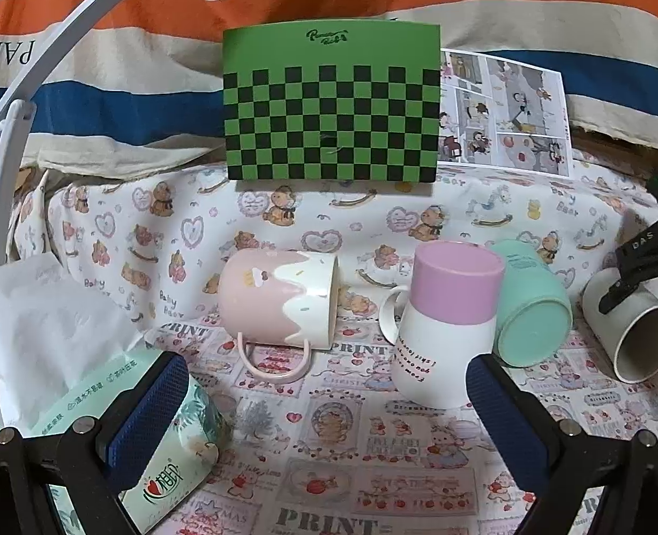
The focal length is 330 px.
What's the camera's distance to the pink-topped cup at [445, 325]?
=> About 200 millimeters.
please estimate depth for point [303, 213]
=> About 287 millimeters.
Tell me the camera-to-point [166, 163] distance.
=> About 314 millimeters.
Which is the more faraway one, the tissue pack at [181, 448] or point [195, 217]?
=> Point [195, 217].
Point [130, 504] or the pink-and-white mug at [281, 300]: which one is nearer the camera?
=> Point [130, 504].
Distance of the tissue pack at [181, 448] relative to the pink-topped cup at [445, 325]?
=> About 174 millimeters.
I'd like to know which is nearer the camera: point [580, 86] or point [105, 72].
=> Point [105, 72].
